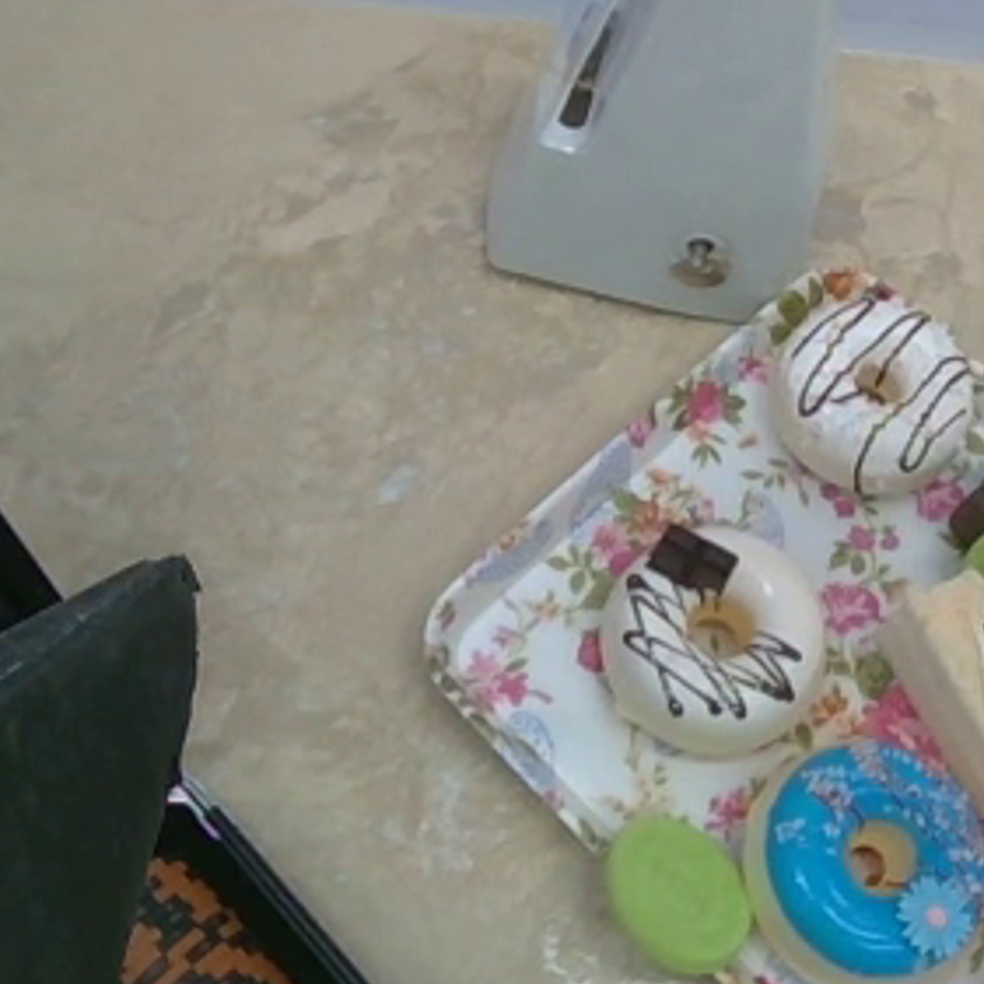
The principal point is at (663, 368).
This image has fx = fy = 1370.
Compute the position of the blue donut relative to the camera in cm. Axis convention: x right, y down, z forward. (5.4, 14.9, 35.8)
